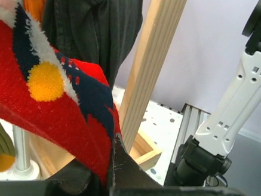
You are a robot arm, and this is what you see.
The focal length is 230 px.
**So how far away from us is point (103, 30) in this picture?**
33.1 cm.

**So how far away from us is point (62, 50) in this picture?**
34.3 cm.

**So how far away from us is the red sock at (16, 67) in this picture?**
5.9 cm.

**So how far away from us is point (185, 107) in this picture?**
76.7 cm.

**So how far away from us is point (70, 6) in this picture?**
30.5 cm.

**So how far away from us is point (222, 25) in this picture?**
61.8 cm.

